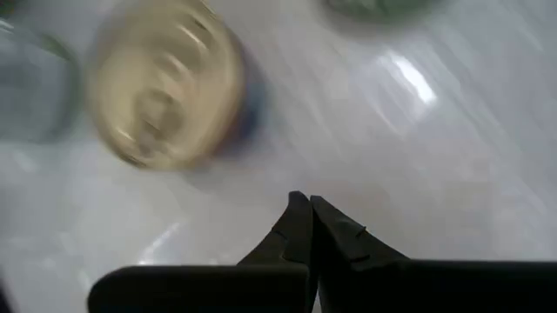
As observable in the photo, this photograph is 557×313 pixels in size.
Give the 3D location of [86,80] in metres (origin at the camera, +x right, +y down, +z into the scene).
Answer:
(-0.147, -0.059, 0.212)

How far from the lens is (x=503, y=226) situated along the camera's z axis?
129 millimetres

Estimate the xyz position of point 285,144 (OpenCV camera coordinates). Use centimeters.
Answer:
(0.2, -0.8, 16.2)

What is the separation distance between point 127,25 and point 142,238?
13.5 cm

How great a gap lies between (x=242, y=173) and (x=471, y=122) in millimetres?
122

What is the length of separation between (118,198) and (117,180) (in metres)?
0.013

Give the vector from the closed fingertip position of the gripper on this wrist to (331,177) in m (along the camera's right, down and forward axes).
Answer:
(0.016, -0.008, 0.045)

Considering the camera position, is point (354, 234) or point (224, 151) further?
point (224, 151)

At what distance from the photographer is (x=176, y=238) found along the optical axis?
0.187 meters

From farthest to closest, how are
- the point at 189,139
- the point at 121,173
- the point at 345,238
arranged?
the point at 121,173, the point at 189,139, the point at 345,238

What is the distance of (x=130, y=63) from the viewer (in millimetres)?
139

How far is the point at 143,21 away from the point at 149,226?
0.129m

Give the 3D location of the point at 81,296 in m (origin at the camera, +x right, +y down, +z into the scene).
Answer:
(-0.153, 0.105, 0.215)

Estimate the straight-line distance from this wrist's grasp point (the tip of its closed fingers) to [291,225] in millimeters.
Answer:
32

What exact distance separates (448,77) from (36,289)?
33.2 cm

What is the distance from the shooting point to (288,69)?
6.36 inches

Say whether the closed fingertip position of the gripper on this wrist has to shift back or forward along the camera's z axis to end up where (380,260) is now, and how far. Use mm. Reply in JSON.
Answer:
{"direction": "back", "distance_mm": 49}

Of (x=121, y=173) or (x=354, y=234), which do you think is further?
(x=121, y=173)

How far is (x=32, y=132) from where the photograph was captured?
20.5 centimetres

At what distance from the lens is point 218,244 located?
0.176m

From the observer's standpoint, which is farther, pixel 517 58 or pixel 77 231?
pixel 77 231

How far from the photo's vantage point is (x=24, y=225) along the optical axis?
0.235m

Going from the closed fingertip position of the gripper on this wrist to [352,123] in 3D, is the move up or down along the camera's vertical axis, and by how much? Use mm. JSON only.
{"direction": "up", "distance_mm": 37}

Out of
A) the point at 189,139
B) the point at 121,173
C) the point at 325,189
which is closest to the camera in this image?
the point at 189,139

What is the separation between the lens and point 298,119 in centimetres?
16.0

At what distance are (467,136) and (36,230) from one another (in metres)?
0.313

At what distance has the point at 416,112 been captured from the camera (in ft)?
0.462
